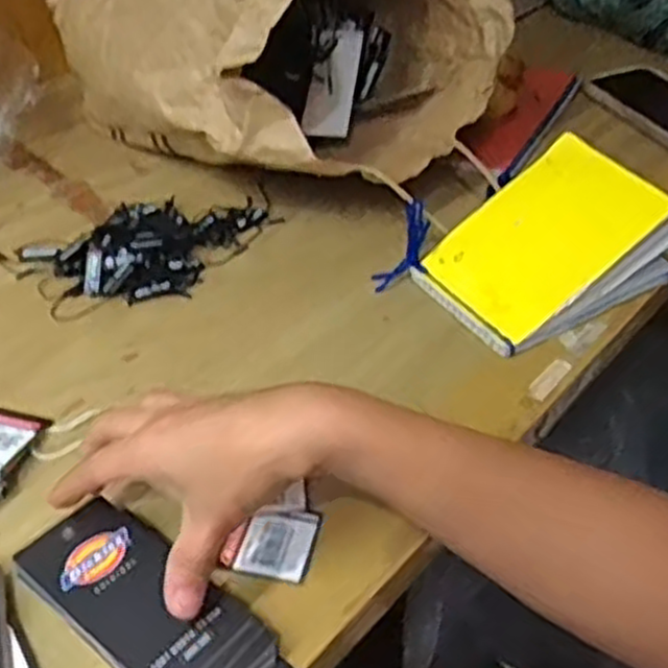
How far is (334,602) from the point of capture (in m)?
0.373

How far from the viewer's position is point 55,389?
1.625 feet

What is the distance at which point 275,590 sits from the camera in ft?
1.243

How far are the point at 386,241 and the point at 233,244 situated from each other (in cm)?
11.1

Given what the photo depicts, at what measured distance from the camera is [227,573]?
1.273ft

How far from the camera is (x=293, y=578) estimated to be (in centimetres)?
38.1

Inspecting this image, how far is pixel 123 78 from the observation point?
61.9 cm

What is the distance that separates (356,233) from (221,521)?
0.307m

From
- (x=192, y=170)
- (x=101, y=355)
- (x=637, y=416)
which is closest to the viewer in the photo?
(x=101, y=355)

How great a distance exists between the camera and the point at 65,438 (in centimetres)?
45.9

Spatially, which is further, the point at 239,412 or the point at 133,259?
the point at 133,259

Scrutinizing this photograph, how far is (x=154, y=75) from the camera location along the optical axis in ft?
1.925

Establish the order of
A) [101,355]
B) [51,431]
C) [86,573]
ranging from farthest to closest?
[101,355]
[51,431]
[86,573]

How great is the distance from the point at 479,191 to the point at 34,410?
0.361 m

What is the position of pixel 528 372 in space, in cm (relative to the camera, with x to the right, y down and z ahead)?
(11.7, 2.3, 48.4)

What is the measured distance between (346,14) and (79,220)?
1.016 feet

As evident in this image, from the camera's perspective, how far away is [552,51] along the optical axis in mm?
896

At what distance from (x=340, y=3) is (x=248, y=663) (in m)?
0.598

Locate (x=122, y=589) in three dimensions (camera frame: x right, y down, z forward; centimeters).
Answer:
(-9.4, 11.4, 36.7)

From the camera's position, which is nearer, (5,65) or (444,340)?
(444,340)

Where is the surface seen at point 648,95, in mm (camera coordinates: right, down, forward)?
(294, -222, 755)

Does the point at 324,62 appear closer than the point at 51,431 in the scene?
No

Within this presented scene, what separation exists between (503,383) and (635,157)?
0.328m
